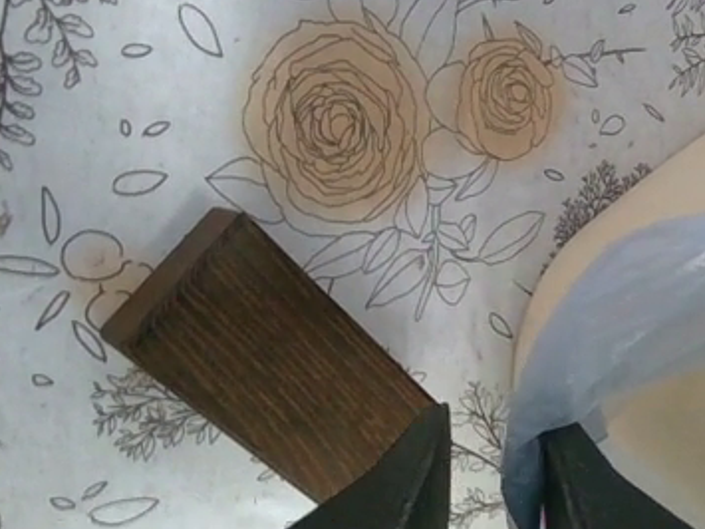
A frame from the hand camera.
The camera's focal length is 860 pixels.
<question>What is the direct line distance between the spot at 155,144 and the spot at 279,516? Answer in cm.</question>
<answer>7.5</answer>
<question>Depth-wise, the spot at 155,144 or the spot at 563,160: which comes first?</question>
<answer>spot at 155,144</answer>
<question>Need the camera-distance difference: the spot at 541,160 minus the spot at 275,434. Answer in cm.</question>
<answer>3.9</answer>
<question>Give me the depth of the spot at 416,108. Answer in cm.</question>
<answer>17.6</answer>
